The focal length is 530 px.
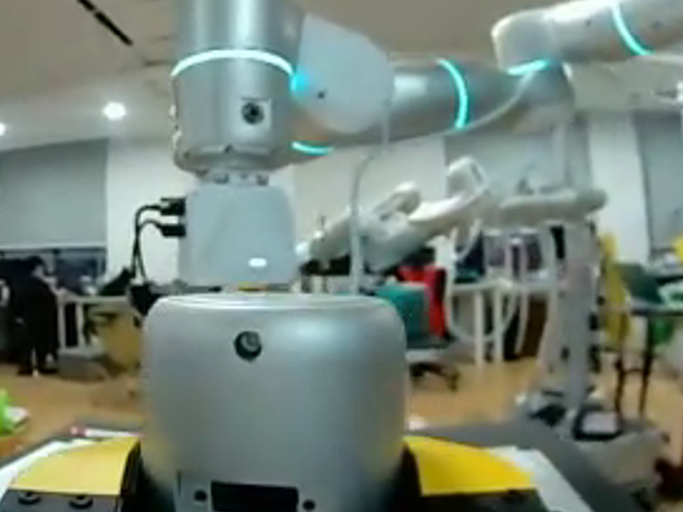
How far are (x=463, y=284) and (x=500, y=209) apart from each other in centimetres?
307.7

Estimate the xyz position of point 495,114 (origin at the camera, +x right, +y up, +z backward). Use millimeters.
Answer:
(200, 177, -644)

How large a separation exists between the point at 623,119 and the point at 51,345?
5867 mm

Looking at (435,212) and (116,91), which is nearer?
(435,212)

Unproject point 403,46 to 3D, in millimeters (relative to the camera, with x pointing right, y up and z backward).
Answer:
(494, 1578, -3810)

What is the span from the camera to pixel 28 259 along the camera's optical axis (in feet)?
16.111

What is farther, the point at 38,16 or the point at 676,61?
the point at 676,61

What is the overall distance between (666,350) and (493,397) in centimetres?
143.4

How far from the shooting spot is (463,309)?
5.036 meters

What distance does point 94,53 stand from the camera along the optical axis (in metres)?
3.405

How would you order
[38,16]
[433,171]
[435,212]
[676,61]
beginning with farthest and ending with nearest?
1. [433,171]
2. [676,61]
3. [38,16]
4. [435,212]

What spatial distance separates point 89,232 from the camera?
5.029 m

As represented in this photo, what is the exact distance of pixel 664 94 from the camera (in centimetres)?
413.1

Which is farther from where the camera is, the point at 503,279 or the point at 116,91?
the point at 503,279

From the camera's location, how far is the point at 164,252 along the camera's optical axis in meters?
5.097

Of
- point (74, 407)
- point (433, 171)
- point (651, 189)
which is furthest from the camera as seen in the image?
point (433, 171)

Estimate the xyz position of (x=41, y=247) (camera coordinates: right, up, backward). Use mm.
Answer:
(-3158, 50, -5002)

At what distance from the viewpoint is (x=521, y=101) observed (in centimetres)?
65.1

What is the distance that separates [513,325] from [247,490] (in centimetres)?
502.1

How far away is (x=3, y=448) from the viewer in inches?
82.20

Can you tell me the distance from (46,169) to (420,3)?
13.798 ft

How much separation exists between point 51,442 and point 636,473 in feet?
6.358

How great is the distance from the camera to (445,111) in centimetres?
60.0
